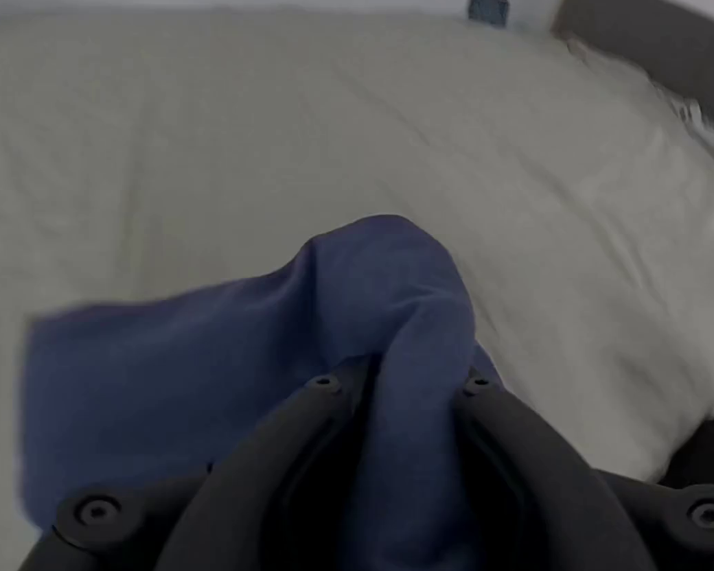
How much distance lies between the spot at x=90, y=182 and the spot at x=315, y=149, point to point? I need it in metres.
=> ~0.229m
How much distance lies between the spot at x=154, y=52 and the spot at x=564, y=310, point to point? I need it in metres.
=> ~0.710m
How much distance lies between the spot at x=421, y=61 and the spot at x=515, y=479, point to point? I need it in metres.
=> ~0.759m
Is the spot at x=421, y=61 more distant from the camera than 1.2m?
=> nope
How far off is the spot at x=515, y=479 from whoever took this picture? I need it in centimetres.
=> ~6.2cm
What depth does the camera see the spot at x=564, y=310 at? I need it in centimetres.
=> ~28.6cm
